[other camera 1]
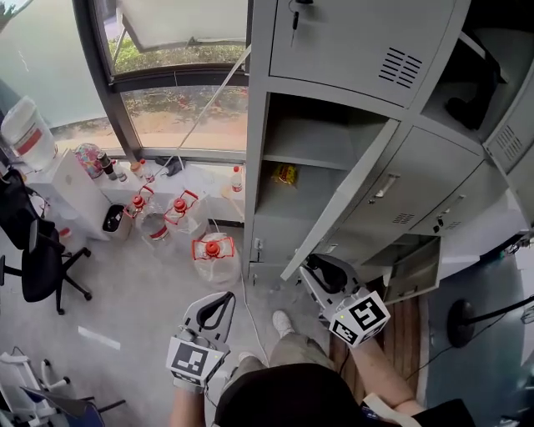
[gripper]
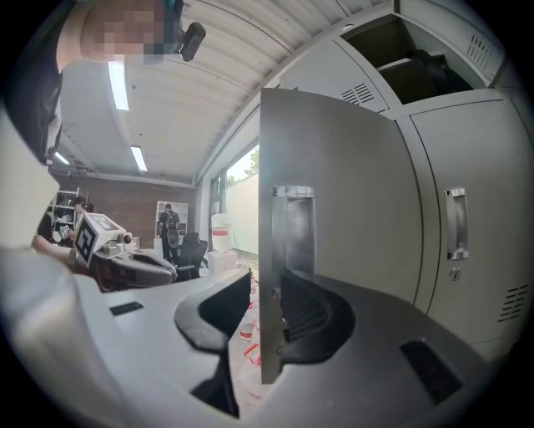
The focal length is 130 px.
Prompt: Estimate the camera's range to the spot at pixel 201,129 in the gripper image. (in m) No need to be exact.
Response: 1.9 m

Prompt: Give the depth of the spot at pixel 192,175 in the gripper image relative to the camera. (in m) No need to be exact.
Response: 3.9 m

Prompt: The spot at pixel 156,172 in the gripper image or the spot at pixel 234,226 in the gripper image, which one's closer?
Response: the spot at pixel 234,226 in the gripper image

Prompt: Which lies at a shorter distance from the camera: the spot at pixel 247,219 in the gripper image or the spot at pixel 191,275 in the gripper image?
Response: the spot at pixel 191,275 in the gripper image

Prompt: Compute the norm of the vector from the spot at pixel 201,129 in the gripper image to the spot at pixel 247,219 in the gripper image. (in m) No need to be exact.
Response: 1.9 m

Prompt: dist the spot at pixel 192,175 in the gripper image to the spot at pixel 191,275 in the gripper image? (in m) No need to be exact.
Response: 3.6 m

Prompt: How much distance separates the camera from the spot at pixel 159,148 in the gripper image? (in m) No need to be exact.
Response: 2.2 m

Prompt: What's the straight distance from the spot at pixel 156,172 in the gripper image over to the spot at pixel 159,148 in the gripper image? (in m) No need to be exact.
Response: 1.7 m

